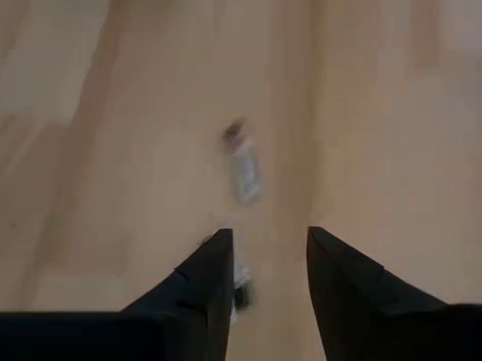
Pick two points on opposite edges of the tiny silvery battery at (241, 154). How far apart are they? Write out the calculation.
Physical span ~ 4.8 cm
Opposite edges: (234, 121), (251, 199)
Span in the image = sqrt((251 - 234)**2 + (199 - 121)**2) = 80 px
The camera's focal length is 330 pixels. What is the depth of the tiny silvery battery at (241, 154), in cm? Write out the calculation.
Depth = focal length * physical span / span in the image = 330 * 4.8 / 80 = 19.8 cm
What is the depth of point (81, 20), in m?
0.21
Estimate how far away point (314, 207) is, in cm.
18.9
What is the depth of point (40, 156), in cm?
18.0
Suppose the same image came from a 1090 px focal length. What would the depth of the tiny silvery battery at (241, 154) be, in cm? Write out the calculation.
Depth = focal length * physical span / span in the image = 1090 * 4.8 / 80 = 65.4 cm
